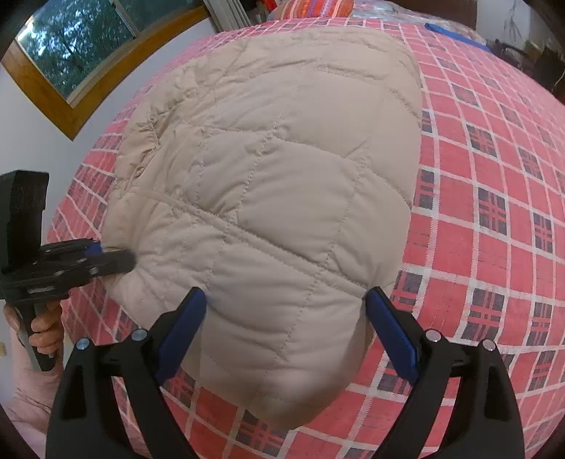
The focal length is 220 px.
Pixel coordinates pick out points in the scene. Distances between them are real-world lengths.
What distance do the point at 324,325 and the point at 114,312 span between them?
261mm

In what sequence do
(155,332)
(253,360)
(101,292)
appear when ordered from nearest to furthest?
1. (155,332)
2. (253,360)
3. (101,292)

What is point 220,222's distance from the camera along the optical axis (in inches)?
4.76

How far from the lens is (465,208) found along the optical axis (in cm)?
14.1

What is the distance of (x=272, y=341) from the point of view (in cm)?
9.4

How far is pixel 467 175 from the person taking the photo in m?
0.150

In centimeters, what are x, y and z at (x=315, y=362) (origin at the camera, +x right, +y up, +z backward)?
(1.5, -6.2, -9.1)

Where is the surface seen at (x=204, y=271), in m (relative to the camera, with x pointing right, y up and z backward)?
(-0.043, -0.023, -0.117)

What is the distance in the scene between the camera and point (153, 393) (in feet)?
0.128

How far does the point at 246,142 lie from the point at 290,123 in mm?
29

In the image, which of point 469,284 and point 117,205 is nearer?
point 469,284

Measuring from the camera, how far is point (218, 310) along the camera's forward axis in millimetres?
106

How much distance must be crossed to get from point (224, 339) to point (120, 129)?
0.560m

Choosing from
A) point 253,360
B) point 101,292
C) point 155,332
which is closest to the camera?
point 155,332

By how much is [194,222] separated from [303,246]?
0.223ft

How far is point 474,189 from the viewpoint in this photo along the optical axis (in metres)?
0.144

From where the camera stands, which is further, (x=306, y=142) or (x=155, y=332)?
(x=306, y=142)

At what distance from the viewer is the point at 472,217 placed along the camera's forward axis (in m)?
0.136

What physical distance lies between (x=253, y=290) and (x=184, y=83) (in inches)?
7.67

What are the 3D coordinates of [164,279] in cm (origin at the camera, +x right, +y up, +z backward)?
(-7.6, -3.2, -12.6)

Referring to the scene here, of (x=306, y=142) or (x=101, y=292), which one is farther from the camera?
(x=101, y=292)

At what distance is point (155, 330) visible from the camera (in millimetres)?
68

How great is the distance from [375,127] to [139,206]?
0.175 metres
